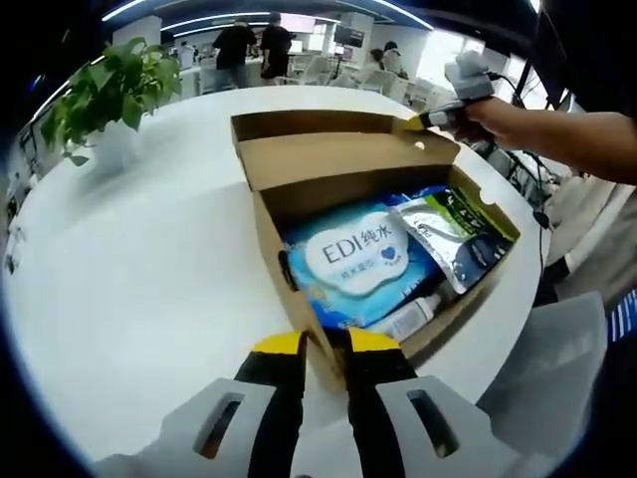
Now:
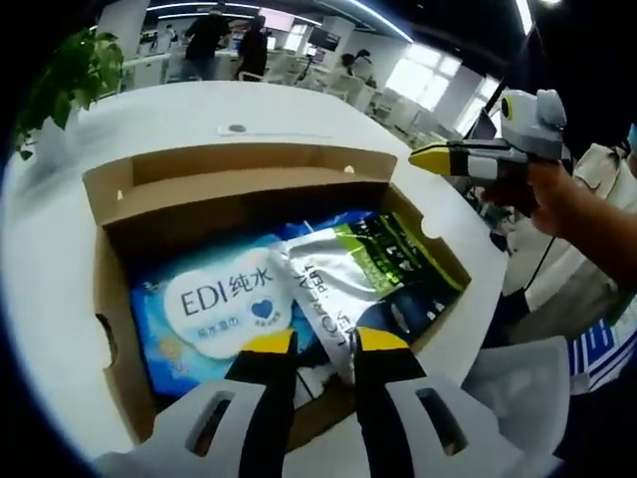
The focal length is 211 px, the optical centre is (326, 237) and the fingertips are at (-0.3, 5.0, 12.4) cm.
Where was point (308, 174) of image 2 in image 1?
[397, 156]
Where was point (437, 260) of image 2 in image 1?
[494, 220]
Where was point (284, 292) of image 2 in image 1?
[401, 241]
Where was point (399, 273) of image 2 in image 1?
[472, 227]
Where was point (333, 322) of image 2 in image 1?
[441, 255]
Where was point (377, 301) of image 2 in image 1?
[463, 243]
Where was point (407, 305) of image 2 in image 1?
[482, 247]
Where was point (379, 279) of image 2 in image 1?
[461, 230]
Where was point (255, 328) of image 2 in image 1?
[385, 267]
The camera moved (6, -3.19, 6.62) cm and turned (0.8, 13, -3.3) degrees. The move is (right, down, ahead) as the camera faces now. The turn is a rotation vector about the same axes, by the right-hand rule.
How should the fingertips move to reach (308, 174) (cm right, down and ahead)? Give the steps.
In image 1: (397, 156)
Lens distortion: too large to triangulate
Depth ≈ 29.3 cm
Right of the camera ≈ -2.6 cm
Down from the camera ≈ -9.0 cm
Offset = (right, down, depth) - fingertips = (-2.6, -9.0, 29.3) - (-0.3, 5.0, 12.4) = (-2.3, -14.0, 16.9) cm
Between the fingers? no
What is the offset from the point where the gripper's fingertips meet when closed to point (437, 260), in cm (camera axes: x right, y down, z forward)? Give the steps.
In image 1: (494, 220)
Lens distortion: too large to triangulate
Depth ≈ 20.3 cm
Right of the camera ≈ 11.9 cm
Down from the camera ≈ 2.5 cm
Offset = (right, down, depth) - fingertips = (11.9, 2.5, 20.3) - (-0.3, 5.0, 12.4) = (12.2, -2.5, 7.9) cm
Between the fingers? no
